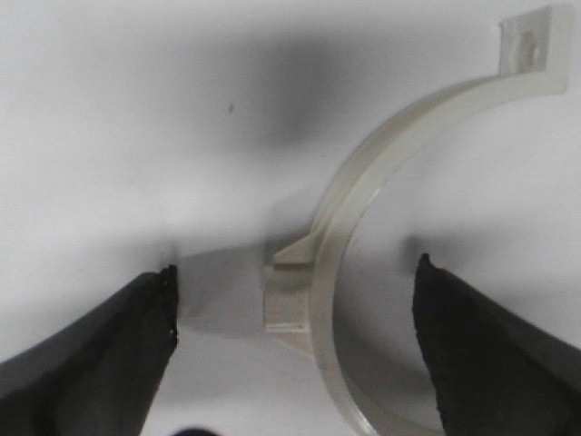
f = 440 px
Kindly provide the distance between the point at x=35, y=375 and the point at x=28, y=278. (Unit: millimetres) 67 mm or so.
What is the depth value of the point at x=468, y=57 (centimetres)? About 12.5 cm.
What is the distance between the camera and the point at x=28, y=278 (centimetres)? The point at x=28, y=278 sits about 12.4 cm away.
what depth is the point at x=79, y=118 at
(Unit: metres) 0.118 m, roughly.
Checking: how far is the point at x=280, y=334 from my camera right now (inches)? Approximately 4.8 in.
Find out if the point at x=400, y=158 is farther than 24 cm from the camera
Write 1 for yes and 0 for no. 0
